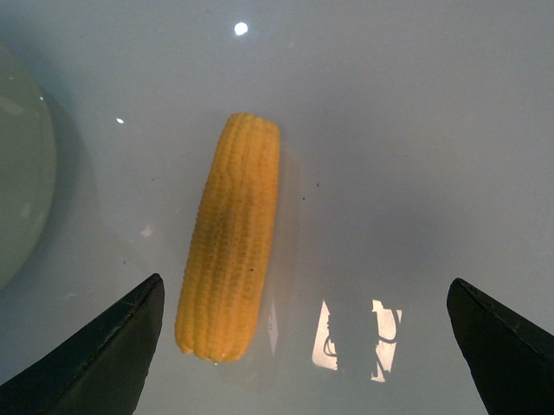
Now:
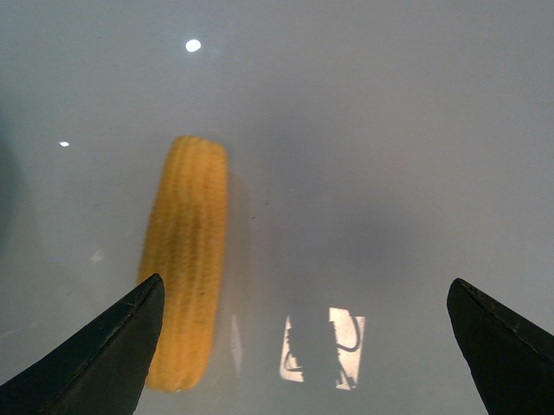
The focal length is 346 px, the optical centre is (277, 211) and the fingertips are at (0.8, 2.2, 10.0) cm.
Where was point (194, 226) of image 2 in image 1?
[246, 202]
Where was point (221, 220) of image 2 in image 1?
[272, 199]
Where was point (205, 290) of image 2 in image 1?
[254, 266]
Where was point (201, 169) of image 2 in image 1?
[255, 146]
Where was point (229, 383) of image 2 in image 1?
[265, 362]
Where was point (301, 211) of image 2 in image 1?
[350, 195]
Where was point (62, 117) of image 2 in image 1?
[122, 95]
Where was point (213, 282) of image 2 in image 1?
[262, 259]
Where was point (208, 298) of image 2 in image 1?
[256, 274]
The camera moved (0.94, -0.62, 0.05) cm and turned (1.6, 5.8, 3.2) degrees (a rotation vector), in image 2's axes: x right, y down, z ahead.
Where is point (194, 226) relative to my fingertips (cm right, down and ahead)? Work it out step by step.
Same point in image 1: (246, 202)
Lens distortion: small
Corrected for the turn = (246, 202) rotated by (-1.6, -5.8, -3.2) degrees = (210, 214)
Disparity in x = 210 - 194 = 16 px
Pixels from centre = 210 - 277 = -67 px
Depth = (focal length * move right - pixels from centre * move ahead) / disparity = (346 * 0.94 - (-67) * 0.05) / 16 = (325.24 - (-3.35)) / 16 = 328.59 / 16 = 20.5 cm
Right of the camera = (x - centre x) * depth / focal length = (194 - 277) * 20.5 / 346 = -4.9 cm
Down from the camera = (y - centre y) * depth / focal length = (226 - 211) * 20.5 / 346 = 0.9 cm
From the fingertips = (right, down, depth) - fingertips = (-4.9, 0.9, 20.5) - (0.8, 2.2, 10.0) = (-5.7, -1.3, 10.5) cm
Would closing now pinch that exact spot? no
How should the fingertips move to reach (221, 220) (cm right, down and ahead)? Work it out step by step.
Same point in image 1: (272, 199)
Lens distortion: small
Corrected for the turn = (272, 199) rotated by (-1.6, -5.8, -3.2) degrees = (236, 210)
Disparity in x = 236 - 221 = 15 px
Pixels from centre = 236 - 277 = -41 px
Depth = (focal length * move right - pixels from centre * move ahead) / disparity = (346 * 0.94 - (-41) * 0.05) / 15 = (325.24 - (-2.05)) / 15 = 327.29 / 15 = 21.8 cm
Right of the camera = (x - centre x) * depth / focal length = (221 - 277) * 21.8 / 346 = -3.5 cm
Down from the camera = (y - centre y) * depth / focal length = (220 - 211) * 21.8 / 346 = 0.6 cm
From the fingertips = (right, down, depth) - fingertips = (-3.5, 0.6, 21.8) - (0.8, 2.2, 10.0) = (-4.3, -1.6, 11.8) cm
Would closing now pinch that exact spot? no
